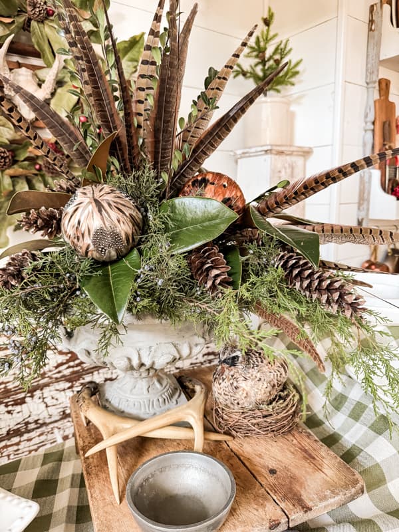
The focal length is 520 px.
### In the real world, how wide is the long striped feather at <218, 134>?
2.5 cm.

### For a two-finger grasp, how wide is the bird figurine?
8.6 cm.

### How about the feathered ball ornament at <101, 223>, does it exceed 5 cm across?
Yes.

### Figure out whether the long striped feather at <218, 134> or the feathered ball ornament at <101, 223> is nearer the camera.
The feathered ball ornament.

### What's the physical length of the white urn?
19.9 cm.

